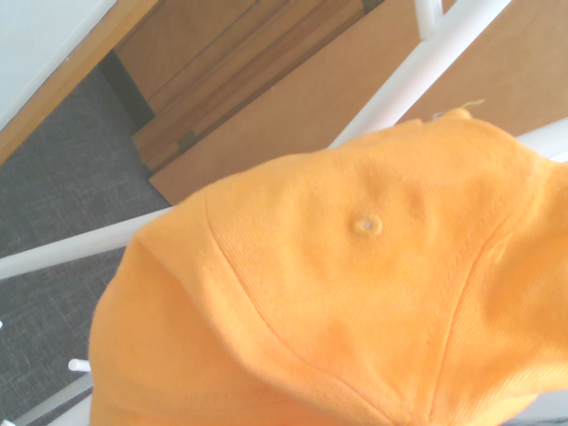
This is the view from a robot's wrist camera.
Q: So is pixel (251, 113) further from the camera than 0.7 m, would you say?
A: Yep.
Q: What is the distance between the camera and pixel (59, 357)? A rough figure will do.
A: From where the picture was taken, pixel (59, 357) is about 1.4 m away.
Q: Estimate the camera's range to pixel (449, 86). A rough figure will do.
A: Pixel (449, 86) appears at a camera distance of 1.4 m.
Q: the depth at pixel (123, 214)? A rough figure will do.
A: The camera is separated from pixel (123, 214) by 1.6 m.
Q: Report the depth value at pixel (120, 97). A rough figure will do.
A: From the lens, pixel (120, 97) is about 1.8 m away.
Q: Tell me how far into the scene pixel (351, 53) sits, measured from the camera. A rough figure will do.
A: In this image, the depth of pixel (351, 53) is roughly 1.4 m.
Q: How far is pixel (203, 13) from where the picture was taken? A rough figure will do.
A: Pixel (203, 13) has a depth from the camera of 1.6 m.
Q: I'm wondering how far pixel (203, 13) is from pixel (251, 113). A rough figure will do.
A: From pixel (251, 113) to pixel (203, 13) it is 0.3 m.
